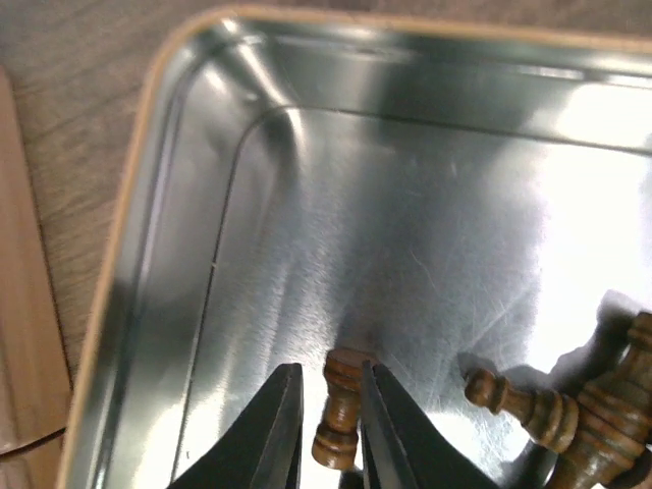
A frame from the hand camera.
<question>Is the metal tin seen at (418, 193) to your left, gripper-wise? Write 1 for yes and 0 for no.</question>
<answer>0</answer>
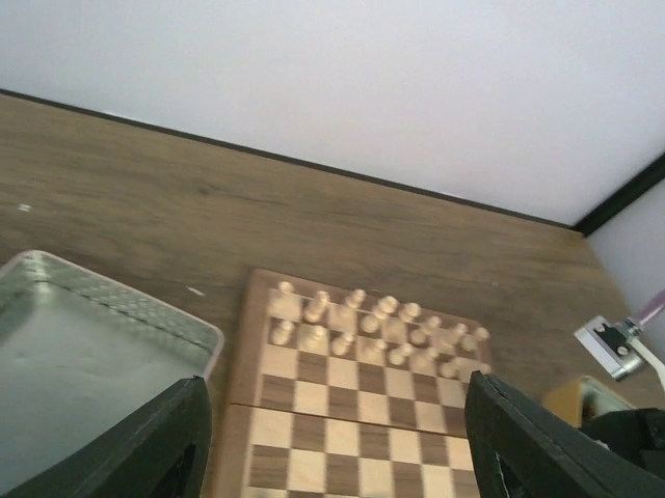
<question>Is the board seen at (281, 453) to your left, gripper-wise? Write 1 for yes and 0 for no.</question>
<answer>1</answer>
